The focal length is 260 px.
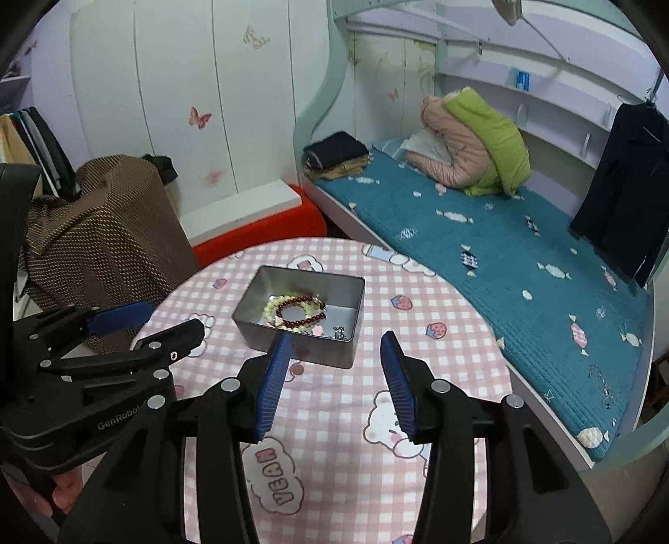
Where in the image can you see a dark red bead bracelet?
[299,312]

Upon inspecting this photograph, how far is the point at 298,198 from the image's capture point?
124.7 centimetres

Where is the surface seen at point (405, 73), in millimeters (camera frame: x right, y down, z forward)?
(488, -1351, 1326)

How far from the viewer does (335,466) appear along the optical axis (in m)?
0.216

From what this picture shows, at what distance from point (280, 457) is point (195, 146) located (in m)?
1.379

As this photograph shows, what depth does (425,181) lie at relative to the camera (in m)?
1.272

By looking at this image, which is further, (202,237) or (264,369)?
(202,237)

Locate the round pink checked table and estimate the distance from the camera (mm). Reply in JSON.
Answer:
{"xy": [360, 402], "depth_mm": 270}

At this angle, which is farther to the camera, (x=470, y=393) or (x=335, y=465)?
(x=470, y=393)

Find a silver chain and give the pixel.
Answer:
(339,333)

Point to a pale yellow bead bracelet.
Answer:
[271,308]

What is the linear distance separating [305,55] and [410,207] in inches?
39.93

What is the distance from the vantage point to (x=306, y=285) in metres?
0.351

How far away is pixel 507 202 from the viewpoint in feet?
3.693

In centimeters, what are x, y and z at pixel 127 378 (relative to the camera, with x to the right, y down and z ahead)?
(-7.9, 4.1, 6.9)

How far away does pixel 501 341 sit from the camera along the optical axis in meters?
0.590

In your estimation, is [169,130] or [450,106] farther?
[450,106]

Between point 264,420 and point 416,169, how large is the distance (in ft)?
5.073

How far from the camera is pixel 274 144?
51.32 inches

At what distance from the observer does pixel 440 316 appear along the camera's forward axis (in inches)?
13.65

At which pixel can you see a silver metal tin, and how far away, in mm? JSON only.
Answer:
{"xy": [335, 356], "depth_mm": 282}
